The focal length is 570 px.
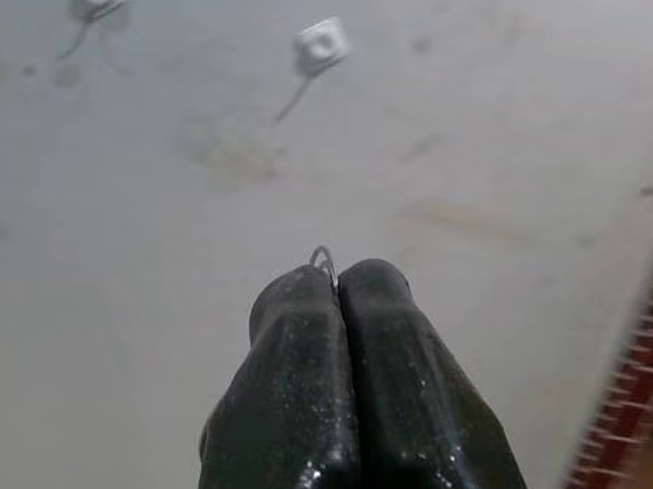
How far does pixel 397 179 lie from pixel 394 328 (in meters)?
0.564

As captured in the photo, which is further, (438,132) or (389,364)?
(438,132)

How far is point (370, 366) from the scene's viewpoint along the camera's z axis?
68 millimetres

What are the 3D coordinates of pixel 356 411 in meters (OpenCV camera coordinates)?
(0.003, 0.019, 0.065)

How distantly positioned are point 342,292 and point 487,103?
1.877 ft

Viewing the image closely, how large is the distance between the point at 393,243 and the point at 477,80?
19.2 cm

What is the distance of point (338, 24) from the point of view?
579mm

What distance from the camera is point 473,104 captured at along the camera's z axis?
613mm

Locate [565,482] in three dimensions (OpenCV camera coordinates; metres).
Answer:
(0.310, 0.312, 0.762)

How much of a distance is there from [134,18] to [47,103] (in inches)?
4.96

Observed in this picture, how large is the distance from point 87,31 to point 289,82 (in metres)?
0.208

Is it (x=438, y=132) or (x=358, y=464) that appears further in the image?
(x=438, y=132)

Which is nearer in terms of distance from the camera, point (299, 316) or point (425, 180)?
point (299, 316)

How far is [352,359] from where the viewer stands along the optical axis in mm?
72

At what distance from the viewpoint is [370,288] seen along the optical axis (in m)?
0.085

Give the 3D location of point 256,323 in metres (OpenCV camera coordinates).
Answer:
(-0.010, 0.012, 0.083)

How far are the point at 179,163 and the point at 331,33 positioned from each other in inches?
8.14

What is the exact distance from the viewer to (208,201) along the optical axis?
2.010 ft

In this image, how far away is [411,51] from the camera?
59.3cm

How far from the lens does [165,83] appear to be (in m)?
0.575

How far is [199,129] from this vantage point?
0.592m
